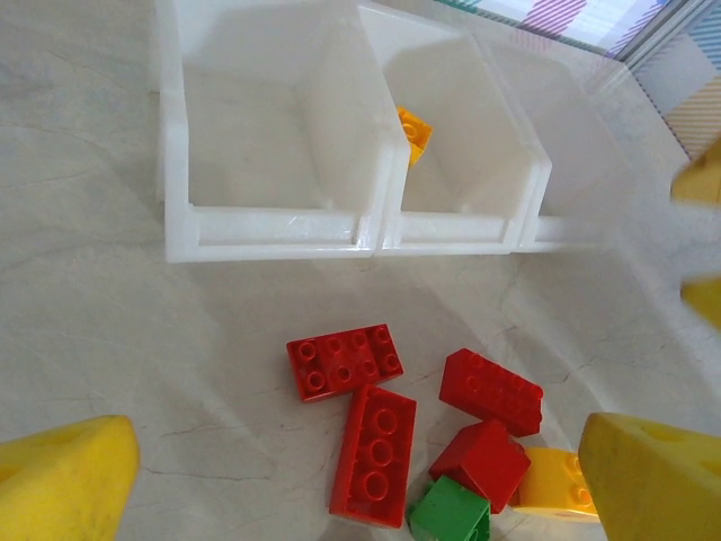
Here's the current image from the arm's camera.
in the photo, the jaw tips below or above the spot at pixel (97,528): above
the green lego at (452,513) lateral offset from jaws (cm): 4.9 to the right
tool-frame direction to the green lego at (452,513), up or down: down
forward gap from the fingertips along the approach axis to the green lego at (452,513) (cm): 7.8
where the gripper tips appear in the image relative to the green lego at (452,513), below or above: above
